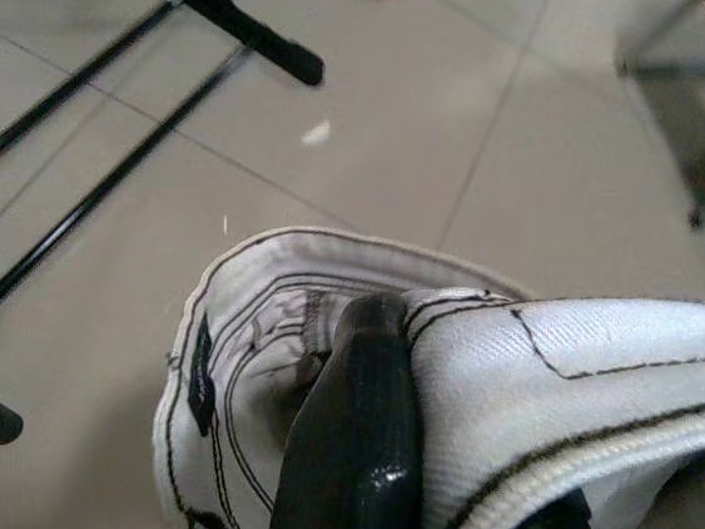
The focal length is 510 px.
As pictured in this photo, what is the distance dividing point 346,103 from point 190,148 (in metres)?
0.257

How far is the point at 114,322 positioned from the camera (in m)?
0.635

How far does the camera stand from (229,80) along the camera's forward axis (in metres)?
0.769

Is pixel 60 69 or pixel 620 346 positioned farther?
pixel 60 69

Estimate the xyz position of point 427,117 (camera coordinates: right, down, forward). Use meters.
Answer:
(0.127, -0.248, 0.853)

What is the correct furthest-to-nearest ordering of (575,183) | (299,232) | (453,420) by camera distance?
(575,183) → (299,232) → (453,420)

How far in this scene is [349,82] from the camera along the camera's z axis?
83.3 centimetres

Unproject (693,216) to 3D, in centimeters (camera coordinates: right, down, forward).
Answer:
(62.9, -8.9, 91.5)

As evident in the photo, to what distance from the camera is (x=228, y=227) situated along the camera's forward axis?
0.705 meters

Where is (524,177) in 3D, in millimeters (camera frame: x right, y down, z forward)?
(294, -149, 862)

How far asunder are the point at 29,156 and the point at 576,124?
87.3 cm

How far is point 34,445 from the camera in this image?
0.580 meters

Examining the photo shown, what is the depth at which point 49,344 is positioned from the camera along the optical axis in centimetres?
61.1

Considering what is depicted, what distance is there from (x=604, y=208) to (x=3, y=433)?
3.044 ft

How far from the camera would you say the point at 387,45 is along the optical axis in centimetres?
87.3

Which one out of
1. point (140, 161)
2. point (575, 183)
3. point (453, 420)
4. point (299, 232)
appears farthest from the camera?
point (575, 183)

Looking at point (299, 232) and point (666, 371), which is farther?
point (299, 232)

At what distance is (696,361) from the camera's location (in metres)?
0.068

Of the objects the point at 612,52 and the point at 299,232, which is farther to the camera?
the point at 612,52

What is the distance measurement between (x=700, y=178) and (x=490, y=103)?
44.1 cm

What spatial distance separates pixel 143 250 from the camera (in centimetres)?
66.7

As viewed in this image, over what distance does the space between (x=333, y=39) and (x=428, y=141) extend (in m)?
0.233

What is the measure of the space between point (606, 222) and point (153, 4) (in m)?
0.816
